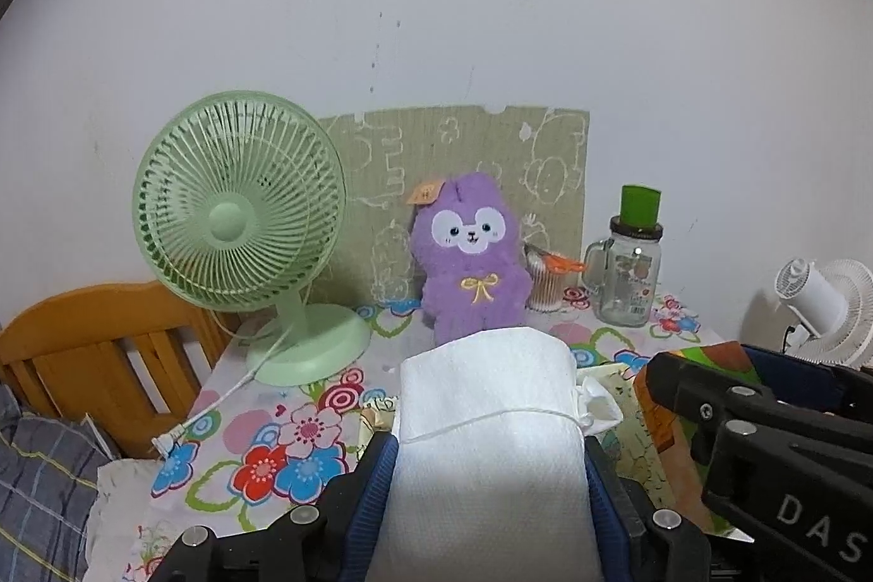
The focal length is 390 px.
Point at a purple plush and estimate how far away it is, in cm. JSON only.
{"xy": [465, 239], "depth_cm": 45.3}
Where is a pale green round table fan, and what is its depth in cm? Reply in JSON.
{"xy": [240, 196], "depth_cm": 26.1}
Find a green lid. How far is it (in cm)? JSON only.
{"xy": [640, 201], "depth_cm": 42.8}
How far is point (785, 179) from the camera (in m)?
0.568
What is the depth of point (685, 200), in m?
0.570
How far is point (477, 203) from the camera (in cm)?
47.4
